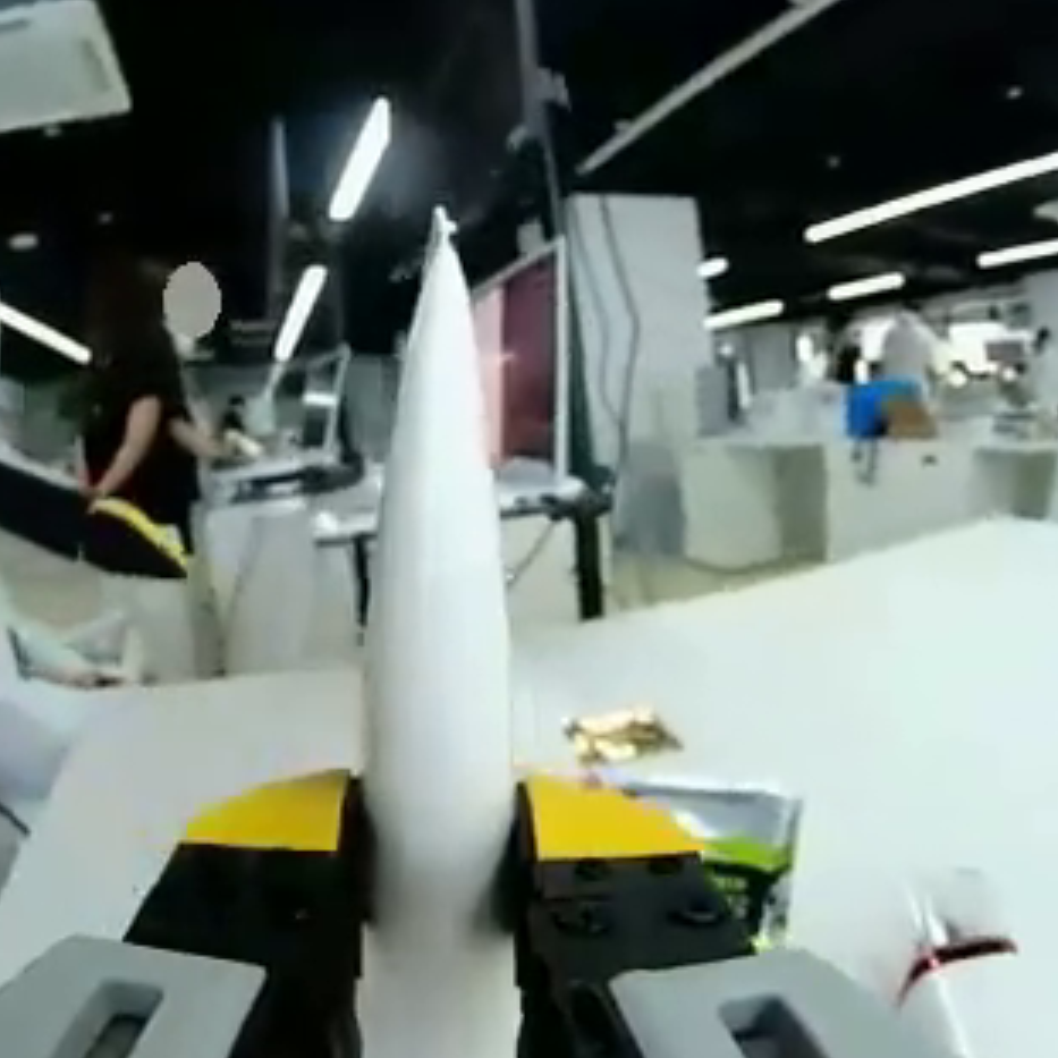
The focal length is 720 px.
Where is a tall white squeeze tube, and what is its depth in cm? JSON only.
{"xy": [467, 1042], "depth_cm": 8.7}
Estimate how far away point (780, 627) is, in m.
0.58
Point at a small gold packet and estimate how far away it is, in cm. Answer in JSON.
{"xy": [620, 736], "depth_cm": 41.3}
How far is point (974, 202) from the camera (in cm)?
436.5
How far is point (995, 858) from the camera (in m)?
0.20
